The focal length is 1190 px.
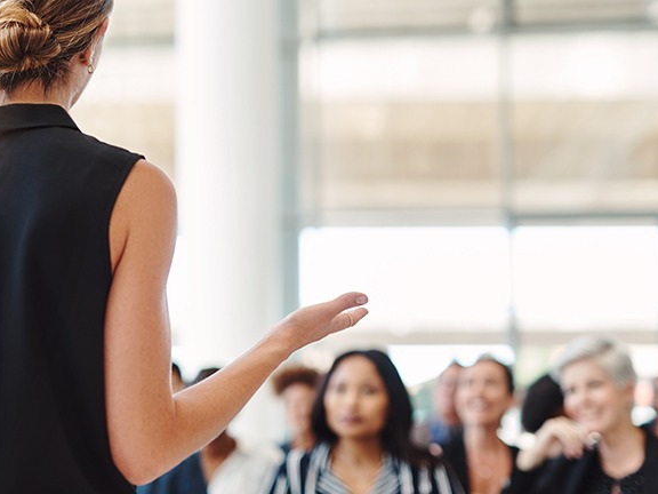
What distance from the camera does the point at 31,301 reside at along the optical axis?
43.2 inches

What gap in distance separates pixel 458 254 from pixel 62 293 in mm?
6960

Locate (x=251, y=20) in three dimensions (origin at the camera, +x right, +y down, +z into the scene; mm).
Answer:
(-496, -1460, 7645)

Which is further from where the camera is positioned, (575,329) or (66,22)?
(575,329)

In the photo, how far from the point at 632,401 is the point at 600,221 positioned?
3.78 m

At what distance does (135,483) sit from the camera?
1.15 meters

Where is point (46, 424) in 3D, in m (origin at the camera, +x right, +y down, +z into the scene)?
(-0.26, 0.16, 1.09)

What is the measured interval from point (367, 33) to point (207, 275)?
2.11 metres

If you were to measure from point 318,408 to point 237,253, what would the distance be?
10.2 feet

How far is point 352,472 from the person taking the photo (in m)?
4.41

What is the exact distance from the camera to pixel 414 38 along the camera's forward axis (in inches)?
325

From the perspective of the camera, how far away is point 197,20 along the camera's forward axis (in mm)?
7577

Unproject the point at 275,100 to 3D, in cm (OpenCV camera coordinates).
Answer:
(-35, -97, 782)

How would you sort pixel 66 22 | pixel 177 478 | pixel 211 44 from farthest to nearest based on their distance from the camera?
pixel 211 44 → pixel 177 478 → pixel 66 22

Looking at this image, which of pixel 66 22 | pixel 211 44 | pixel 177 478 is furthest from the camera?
pixel 211 44

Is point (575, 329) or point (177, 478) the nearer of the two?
point (177, 478)

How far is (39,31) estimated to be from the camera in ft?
3.80

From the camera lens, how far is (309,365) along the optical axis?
6.58 meters

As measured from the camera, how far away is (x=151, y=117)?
8.49 metres

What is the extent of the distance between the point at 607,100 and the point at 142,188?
24.0 ft

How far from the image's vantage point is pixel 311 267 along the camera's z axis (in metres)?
8.10

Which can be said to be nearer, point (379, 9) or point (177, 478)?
point (177, 478)

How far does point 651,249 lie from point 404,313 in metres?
1.65
